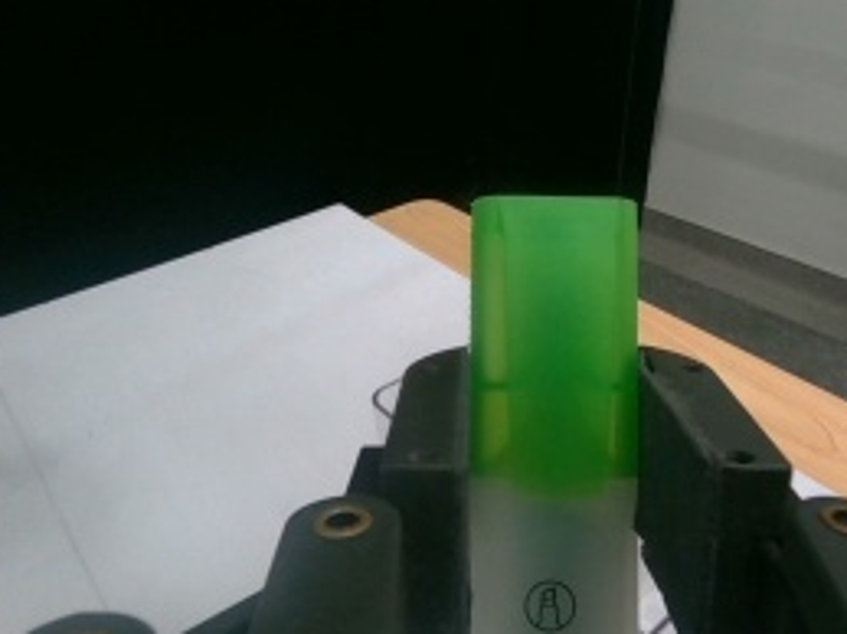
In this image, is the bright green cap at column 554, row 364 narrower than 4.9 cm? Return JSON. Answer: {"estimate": true}
